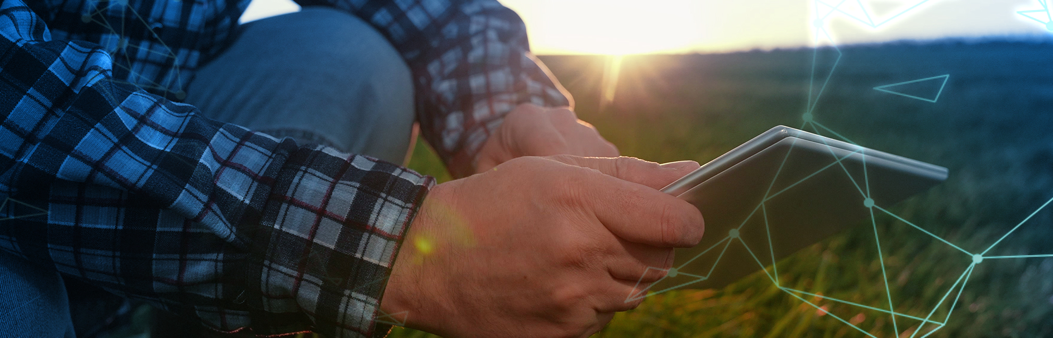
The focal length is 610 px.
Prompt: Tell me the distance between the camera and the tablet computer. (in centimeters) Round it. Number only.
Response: 36

